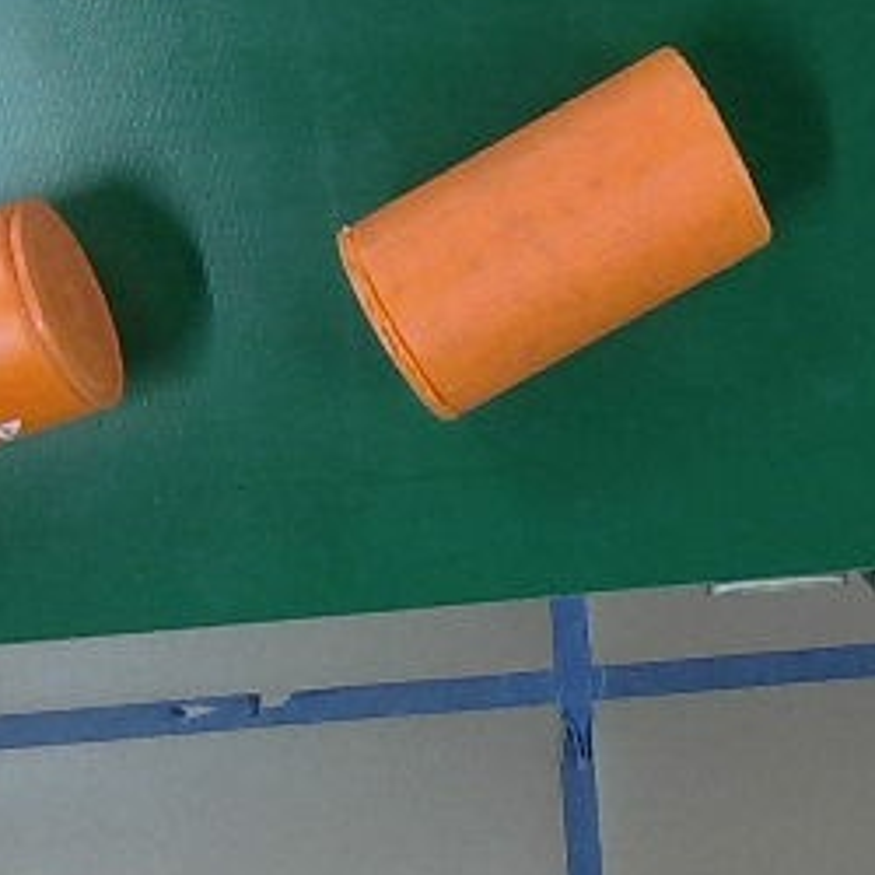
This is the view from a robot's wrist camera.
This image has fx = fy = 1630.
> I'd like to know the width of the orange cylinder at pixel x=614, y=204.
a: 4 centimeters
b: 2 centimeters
a
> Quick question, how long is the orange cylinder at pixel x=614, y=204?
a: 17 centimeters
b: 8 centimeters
b
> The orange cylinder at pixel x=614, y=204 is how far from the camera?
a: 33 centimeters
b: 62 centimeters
a
